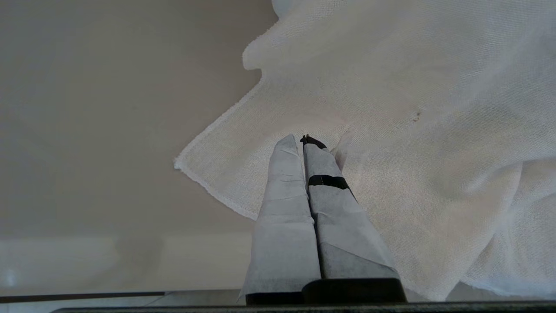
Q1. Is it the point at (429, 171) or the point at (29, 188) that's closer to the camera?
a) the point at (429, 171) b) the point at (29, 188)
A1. a)

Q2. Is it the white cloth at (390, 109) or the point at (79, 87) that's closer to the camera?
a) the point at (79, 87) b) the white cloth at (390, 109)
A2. b)

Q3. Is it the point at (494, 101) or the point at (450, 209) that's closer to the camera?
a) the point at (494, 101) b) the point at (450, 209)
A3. a)

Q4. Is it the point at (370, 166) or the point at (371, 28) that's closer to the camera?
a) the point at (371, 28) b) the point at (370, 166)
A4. a)

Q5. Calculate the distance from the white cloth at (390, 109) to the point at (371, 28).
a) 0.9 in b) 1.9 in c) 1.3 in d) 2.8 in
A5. b)

